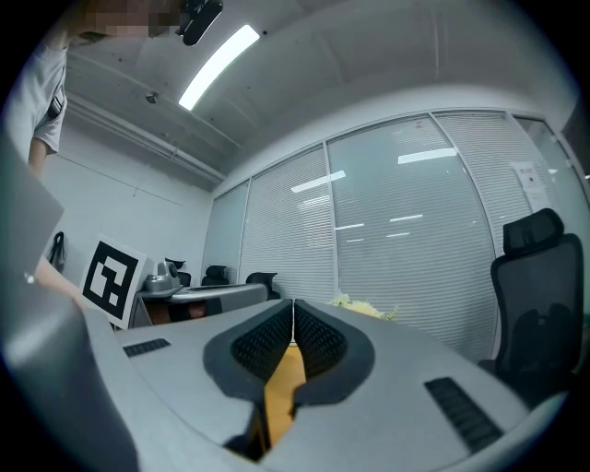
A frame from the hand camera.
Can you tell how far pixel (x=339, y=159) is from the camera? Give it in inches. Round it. About 43 in
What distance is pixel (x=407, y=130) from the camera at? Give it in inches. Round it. About 32 in
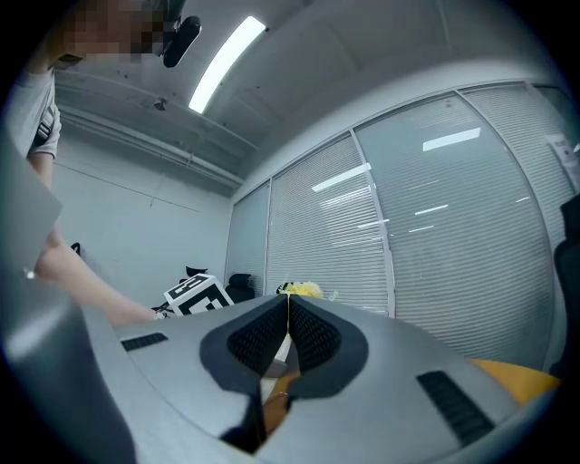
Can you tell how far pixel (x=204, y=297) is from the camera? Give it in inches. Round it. About 5 in
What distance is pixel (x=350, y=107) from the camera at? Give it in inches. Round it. About 41 in
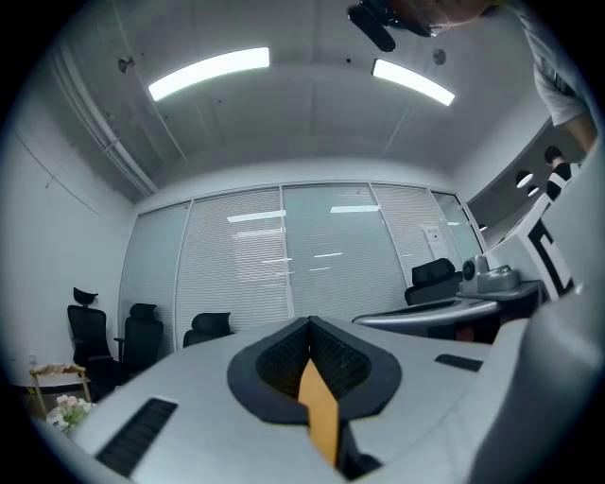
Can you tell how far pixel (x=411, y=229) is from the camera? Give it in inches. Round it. About 54 in
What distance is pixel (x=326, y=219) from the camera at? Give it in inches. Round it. About 54 in
